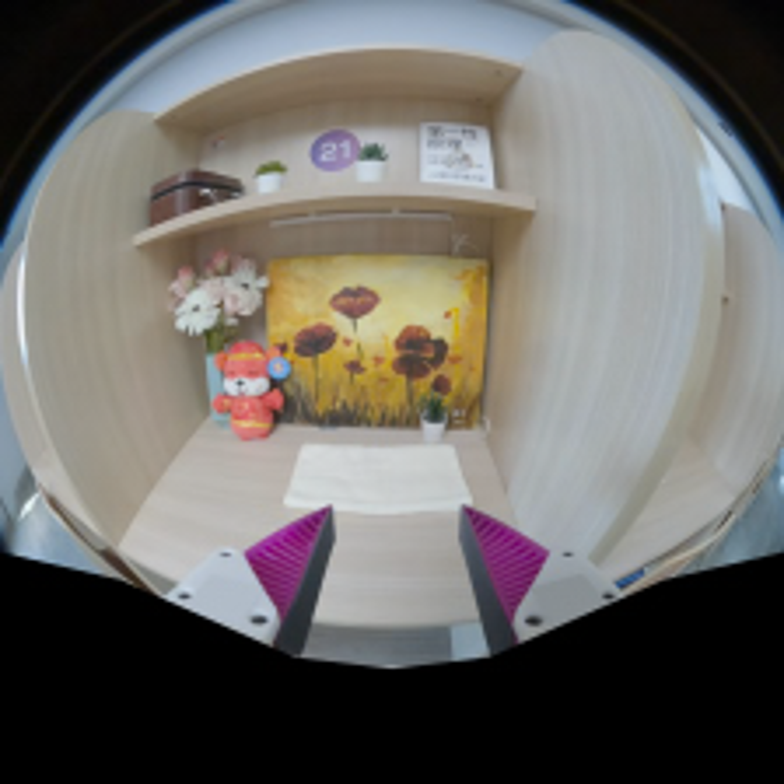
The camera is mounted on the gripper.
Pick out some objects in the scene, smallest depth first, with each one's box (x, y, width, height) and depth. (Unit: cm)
1. brown wooden box: [150, 168, 92, 56], 35.8 cm
2. small potted plant: [357, 144, 31, 38], 40.3 cm
3. small potted plant: [256, 161, 31, 31], 41.4 cm
4. white book: [420, 122, 74, 67], 47.8 cm
5. purple round sign: [312, 130, 48, 42], 52.0 cm
6. pink and white flowers: [168, 248, 102, 102], 54.1 cm
7. cream cloth: [284, 444, 188, 70], 56.2 cm
8. red plush toy: [214, 340, 73, 101], 63.0 cm
9. light blue vase: [206, 354, 25, 73], 63.2 cm
10. yellow poppy painting: [266, 256, 224, 174], 65.2 cm
11. small potted plant: [420, 388, 28, 56], 66.0 cm

